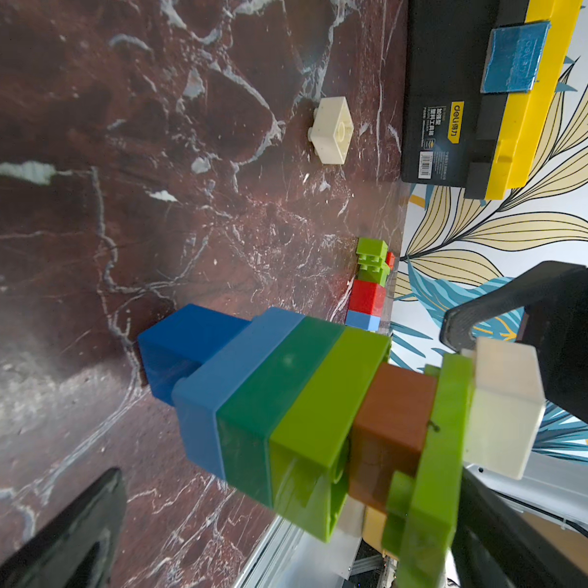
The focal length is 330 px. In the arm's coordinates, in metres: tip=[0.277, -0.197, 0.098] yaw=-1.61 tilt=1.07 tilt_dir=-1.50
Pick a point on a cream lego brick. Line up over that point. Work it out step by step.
Cream lego brick: at (507, 409)
Spot straight below the gripper: (265, 470)
Error right in the image ~ 0.052 m
Error up in the image ~ 0.008 m
Image right, in the arm's axes = (cos(yaw), sin(yaw)) = (cos(-1.61), sin(-1.61)) = (-0.039, -0.999)
Image up, in the arm's axes = (-sin(yaw), cos(yaw)) = (0.999, -0.039)
Move = error right * image right + error up * image up = 0.052 * (-0.039, -0.999) + 0.008 * (0.999, -0.039) = (0.006, -0.052) m
Target = tip + move = (0.277, -0.197) + (0.006, -0.052) = (0.283, -0.249) m
Length of the move = sqrt(0.006**2 + (-0.052)**2) = 0.052 m
Lined up to begin with (within 0.02 m)? 0.052 >= 0.02, so no
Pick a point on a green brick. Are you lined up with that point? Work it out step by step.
Green brick: at (252, 413)
Spot straight below the gripper: (265, 470)
Error right in the image ~ 0.004 m
Error up in the image ~ 0.013 m
Image right, in the arm's axes = (cos(yaw), sin(yaw)) = (cos(-1.61), sin(-1.61)) = (-0.039, -0.999)
Image up, in the arm's axes = (-sin(yaw), cos(yaw)) = (0.999, -0.039)
Move = error right * image right + error up * image up = 0.004 * (-0.039, -0.999) + 0.013 * (0.999, -0.039) = (0.013, -0.005) m
Target = tip + move = (0.277, -0.197) + (0.013, -0.005) = (0.290, -0.202) m
Length of the move = sqrt(0.013**2 + (-0.005)**2) = 0.014 m
Lined up (within 0.02 m)? 0.014 < 0.02, so yes
